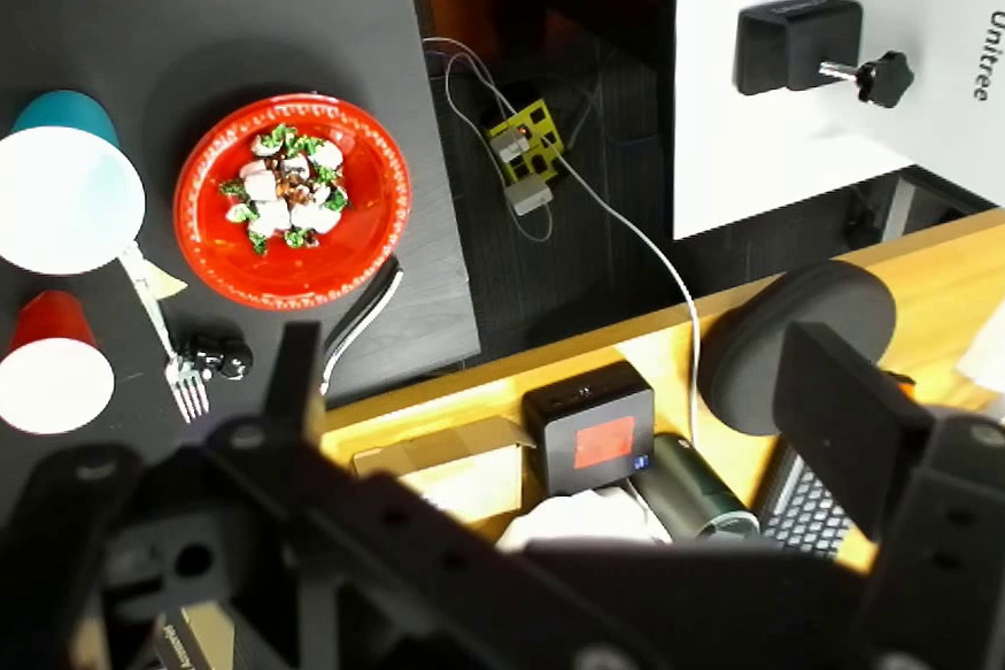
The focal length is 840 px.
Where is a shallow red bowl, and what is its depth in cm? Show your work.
Location: (292, 280)
Edges: (178, 240), (405, 164)
Apparent span = √((405 - 178)² + (240 - 164)²) = 239 px
True span ≈ 18.0 cm
Distance = focal length · true span / apparent span = 840 · 18.0 / 239 = 63.3 cm
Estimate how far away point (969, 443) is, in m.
0.11
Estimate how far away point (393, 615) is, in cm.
8.3
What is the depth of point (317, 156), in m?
0.66
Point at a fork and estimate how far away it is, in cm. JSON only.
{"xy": [184, 378], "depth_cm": 75.1}
